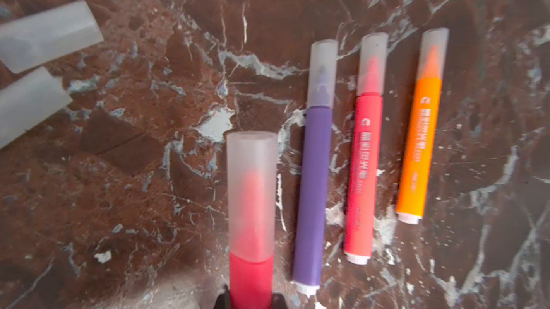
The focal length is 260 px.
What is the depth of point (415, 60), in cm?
19.7
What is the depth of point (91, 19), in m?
0.106
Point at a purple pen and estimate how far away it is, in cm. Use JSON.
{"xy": [317, 147], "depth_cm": 14.8}
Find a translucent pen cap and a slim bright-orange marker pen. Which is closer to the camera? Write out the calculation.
Translucent pen cap: at (322, 76), depth ≈ 15.1 cm
Slim bright-orange marker pen: at (420, 139), depth ≈ 18.3 cm
Depths: 15.1 < 18.3
Answer: translucent pen cap
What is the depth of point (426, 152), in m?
0.182
